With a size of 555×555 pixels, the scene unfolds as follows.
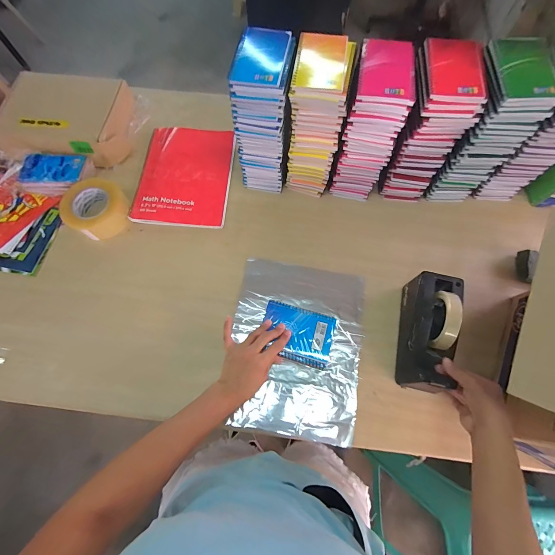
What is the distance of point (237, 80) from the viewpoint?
1.487ft

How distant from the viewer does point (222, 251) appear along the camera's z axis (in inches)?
25.35

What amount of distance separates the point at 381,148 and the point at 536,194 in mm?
440

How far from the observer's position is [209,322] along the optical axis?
2.018 feet

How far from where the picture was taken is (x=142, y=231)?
661 millimetres

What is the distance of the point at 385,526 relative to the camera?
1.204 metres

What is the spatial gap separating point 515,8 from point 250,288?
2.512 metres

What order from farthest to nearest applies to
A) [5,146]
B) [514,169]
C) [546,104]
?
[5,146], [514,169], [546,104]

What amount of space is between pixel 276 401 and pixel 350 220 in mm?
432

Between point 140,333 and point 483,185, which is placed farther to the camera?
point 483,185

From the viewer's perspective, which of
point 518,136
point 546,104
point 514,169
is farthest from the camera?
point 514,169

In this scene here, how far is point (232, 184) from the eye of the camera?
27.55 inches

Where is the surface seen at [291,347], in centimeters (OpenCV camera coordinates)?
(2.5, 12.6, 50.7)

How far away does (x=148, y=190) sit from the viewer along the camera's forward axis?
675 millimetres

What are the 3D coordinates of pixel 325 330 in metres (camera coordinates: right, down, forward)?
(0.088, 0.097, 0.514)

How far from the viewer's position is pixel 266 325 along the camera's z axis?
1.684 ft

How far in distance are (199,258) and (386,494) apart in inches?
53.75

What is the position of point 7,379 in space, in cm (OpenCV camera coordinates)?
(-54.3, 20.6, 56.6)

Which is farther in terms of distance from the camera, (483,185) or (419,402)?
(483,185)

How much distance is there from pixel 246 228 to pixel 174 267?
18.6 cm

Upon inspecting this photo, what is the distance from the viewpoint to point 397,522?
1.186 m

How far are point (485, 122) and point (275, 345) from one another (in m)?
0.526

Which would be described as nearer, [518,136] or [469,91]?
[469,91]
